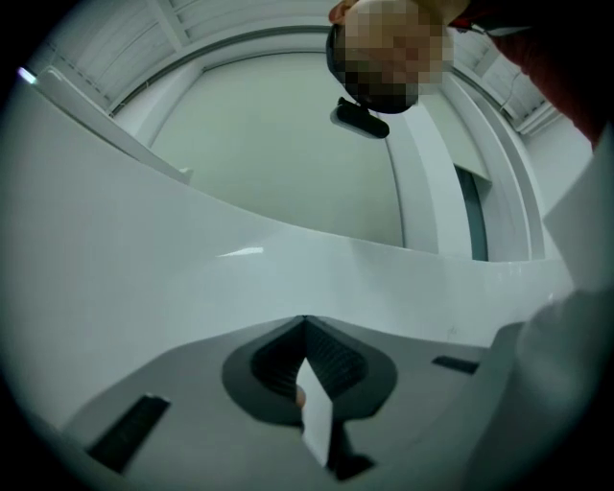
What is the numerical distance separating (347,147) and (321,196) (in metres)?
0.300

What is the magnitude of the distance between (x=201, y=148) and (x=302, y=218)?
0.681 m

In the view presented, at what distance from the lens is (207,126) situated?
604mm

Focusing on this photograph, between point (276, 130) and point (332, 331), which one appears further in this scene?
point (276, 130)

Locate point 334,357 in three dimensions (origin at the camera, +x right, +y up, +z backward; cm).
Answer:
(1.6, -6.6, -7.2)

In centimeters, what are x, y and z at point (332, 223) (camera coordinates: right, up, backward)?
(9.2, 8.1, -53.1)

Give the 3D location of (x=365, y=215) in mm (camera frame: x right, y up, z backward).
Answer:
(225, 119, -540)

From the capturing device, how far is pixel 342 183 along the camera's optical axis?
558mm

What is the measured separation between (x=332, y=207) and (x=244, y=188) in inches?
14.33

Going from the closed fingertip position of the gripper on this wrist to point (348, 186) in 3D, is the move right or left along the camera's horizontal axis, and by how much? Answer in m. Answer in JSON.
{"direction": "right", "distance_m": 0.160}

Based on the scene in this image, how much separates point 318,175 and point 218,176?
1.453 feet

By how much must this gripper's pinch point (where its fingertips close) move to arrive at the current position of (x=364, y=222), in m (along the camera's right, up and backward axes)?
(0.210, 0.145, -0.427)

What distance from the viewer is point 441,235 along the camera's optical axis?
374 mm

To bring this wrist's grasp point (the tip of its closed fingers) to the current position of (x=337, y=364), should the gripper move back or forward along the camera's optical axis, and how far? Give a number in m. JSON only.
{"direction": "back", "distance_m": 0.041}

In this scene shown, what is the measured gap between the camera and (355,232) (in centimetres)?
52.6

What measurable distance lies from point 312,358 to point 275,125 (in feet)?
2.862

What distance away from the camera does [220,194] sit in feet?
1.758

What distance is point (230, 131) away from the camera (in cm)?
59.0

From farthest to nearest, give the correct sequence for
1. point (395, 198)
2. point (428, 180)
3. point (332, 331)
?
point (395, 198)
point (428, 180)
point (332, 331)

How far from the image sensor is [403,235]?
1.734 feet

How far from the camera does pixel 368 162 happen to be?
1.895 ft

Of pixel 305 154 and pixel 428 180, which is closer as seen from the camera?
pixel 428 180

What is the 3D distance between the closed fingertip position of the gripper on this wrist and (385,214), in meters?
0.563

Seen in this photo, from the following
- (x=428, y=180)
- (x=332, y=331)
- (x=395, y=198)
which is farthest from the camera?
(x=395, y=198)

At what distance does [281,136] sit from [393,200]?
589 mm

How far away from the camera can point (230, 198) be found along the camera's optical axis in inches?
21.03
